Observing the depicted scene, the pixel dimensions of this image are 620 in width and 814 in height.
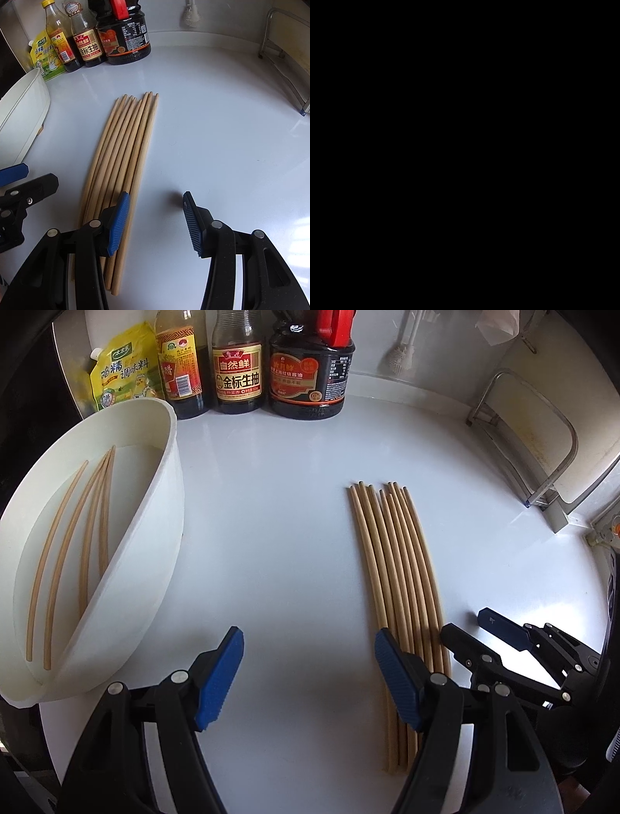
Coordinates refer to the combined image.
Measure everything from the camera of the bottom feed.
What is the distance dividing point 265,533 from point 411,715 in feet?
0.508

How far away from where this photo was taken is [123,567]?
0.265 feet

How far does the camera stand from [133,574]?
90 mm

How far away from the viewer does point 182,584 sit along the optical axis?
0.157 metres

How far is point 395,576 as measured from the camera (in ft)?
0.553

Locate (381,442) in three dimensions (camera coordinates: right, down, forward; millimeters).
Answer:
(86, -152, 247)

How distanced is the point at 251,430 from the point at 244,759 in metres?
0.309

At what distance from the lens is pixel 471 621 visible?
0.545 feet

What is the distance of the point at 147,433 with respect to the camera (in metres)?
0.170

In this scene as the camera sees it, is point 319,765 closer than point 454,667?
Yes

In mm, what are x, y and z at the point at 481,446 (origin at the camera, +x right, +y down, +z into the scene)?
(313, -224, 302)

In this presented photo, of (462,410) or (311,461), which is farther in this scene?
(462,410)

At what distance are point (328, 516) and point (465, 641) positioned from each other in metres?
0.143

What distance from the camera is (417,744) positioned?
11.8 cm

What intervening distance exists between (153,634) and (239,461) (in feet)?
0.575

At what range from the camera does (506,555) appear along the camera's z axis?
20.2cm

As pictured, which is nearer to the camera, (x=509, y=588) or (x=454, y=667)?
(x=454, y=667)
